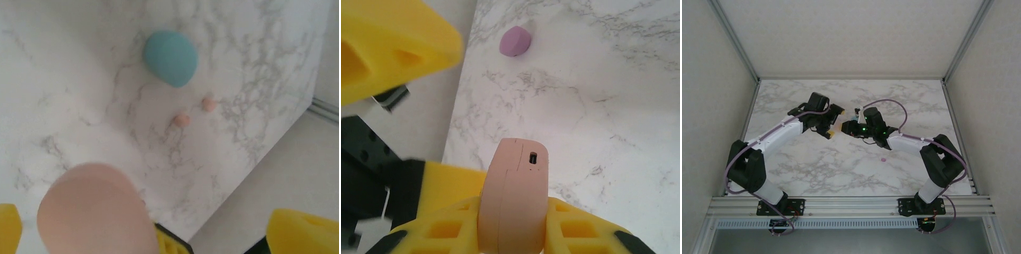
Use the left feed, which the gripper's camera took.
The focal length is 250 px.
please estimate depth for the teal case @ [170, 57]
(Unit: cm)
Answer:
21.7
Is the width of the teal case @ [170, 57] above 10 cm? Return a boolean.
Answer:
False
